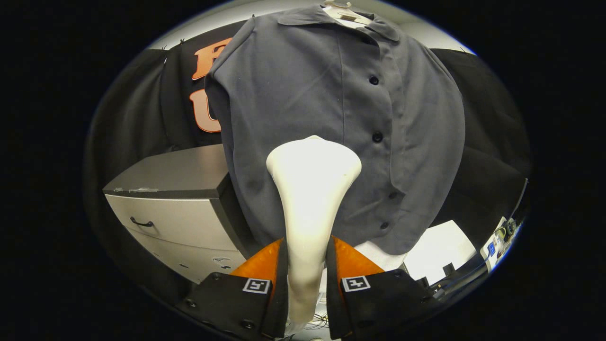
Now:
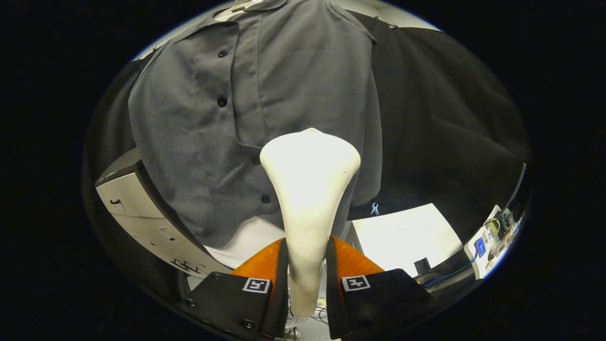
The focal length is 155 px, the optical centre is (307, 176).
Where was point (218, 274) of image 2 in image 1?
on the gripper
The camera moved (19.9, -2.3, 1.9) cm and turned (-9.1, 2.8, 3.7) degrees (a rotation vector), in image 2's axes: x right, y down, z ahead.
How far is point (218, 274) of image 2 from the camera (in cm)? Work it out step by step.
Match in image 1: it moves with the camera, so can't triangulate
Estimated depth ≈ 6.1 cm
